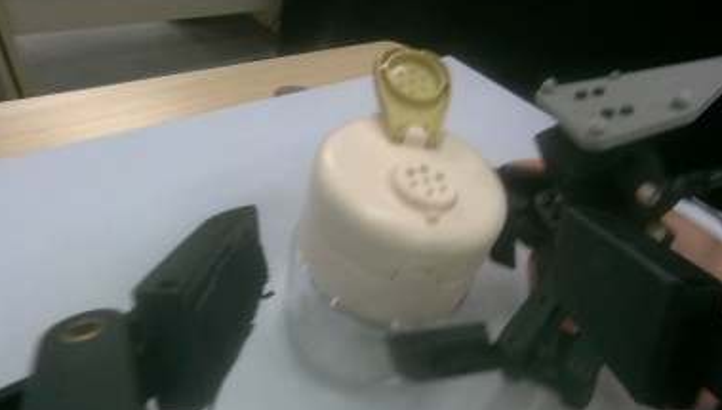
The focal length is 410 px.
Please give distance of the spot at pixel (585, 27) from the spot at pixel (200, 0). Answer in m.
1.315 m

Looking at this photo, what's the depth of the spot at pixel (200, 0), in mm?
1448 mm

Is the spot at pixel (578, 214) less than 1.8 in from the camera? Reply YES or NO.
NO

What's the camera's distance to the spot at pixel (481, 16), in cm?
70.7 cm

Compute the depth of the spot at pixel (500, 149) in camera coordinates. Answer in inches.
16.5 in

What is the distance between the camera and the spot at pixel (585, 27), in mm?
591 mm

